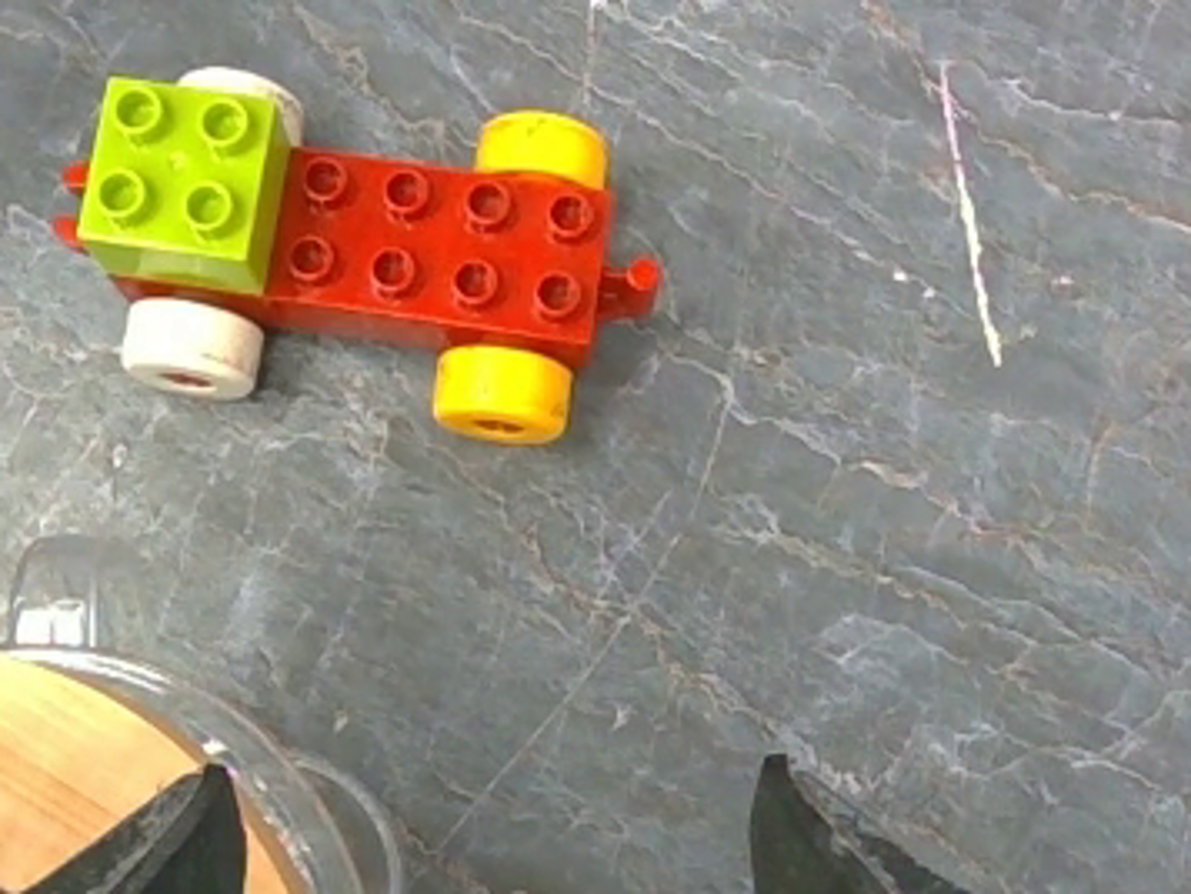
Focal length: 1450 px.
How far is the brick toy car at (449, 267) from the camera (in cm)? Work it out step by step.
Physical span ≈ 10.9 cm
Edges: (79, 216), (654, 296)
Apparent span = √((654 − 79)² + (296 − 216)²) = 581 px
Depth = focal length × physical span / apparent span = 1450 × 10.9 / 581 = 27.2 cm
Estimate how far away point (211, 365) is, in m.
0.28
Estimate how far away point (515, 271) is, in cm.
27.9
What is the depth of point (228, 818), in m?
0.14
